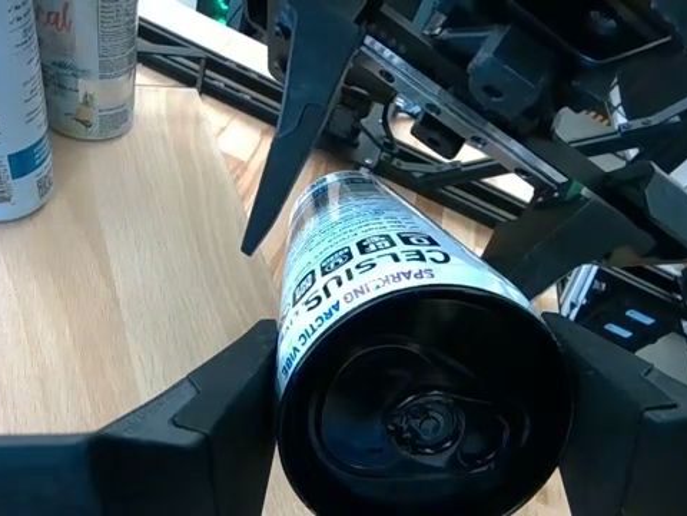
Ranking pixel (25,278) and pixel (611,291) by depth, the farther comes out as pixel (611,291).
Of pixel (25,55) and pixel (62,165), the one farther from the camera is pixel (62,165).
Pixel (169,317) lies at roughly 255 mm from the camera.
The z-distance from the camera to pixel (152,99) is 356 mm.
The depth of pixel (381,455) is 83 mm.
